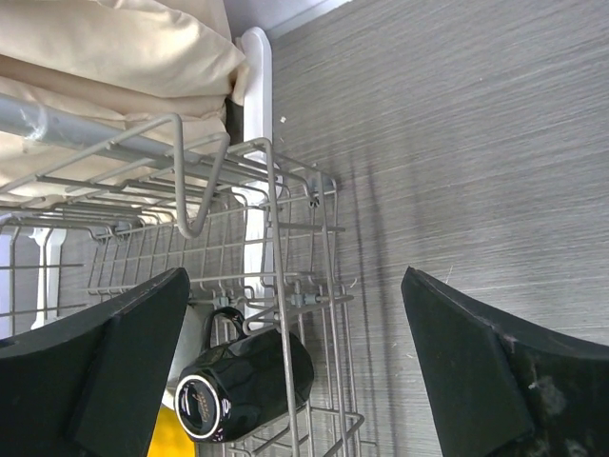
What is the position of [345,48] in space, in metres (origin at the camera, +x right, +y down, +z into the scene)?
(0.051, -0.203, 0.408)

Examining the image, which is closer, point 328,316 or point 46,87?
point 46,87

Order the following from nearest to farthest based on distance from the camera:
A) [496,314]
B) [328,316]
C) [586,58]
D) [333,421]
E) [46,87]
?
[496,314] → [46,87] → [586,58] → [333,421] → [328,316]

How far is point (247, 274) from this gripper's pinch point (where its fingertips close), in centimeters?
27.0

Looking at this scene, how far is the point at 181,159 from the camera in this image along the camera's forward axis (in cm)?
18.0

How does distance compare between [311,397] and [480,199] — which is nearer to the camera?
[480,199]

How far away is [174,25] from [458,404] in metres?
0.305

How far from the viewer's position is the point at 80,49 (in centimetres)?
25.9

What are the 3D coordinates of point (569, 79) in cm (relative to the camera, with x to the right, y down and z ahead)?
(22.1, -12.5, 30.2)

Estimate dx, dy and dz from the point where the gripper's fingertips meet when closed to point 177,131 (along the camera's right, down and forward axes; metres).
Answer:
(-0.057, -0.067, 0.031)

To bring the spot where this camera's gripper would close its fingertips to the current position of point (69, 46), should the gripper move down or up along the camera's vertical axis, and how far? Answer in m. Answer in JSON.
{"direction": "up", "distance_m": 0.146}

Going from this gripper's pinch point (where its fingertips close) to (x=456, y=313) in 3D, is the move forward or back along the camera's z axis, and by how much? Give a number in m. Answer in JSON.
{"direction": "back", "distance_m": 0.049}

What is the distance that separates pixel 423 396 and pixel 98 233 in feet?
1.651

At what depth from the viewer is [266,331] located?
1.125 feet

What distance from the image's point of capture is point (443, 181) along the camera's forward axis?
0.349m

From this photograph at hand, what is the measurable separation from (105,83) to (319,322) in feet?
0.991

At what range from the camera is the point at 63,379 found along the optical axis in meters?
0.073

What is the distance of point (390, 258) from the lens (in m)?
0.372

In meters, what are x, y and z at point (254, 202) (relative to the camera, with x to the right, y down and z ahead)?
(-0.050, -0.034, 0.420)

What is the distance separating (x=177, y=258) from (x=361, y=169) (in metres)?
0.289

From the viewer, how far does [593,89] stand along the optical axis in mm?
294

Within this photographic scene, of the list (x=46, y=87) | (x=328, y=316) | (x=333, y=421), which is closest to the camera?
(x=46, y=87)

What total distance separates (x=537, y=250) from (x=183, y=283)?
293mm

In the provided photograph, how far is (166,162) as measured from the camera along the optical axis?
30.7 cm

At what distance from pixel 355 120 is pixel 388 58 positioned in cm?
6.9

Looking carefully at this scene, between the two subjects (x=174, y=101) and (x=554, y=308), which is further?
(x=174, y=101)

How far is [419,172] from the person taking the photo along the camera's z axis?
361 millimetres
